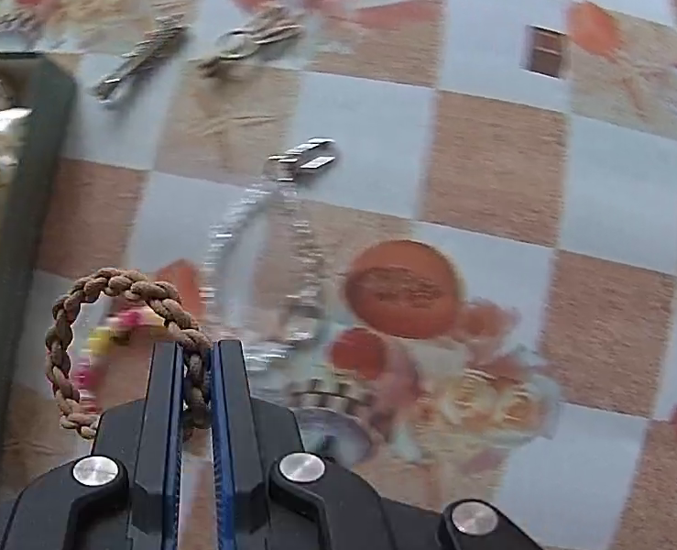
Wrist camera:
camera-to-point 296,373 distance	24.9 cm
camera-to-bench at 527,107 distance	25.0 cm
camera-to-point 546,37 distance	25.2 cm
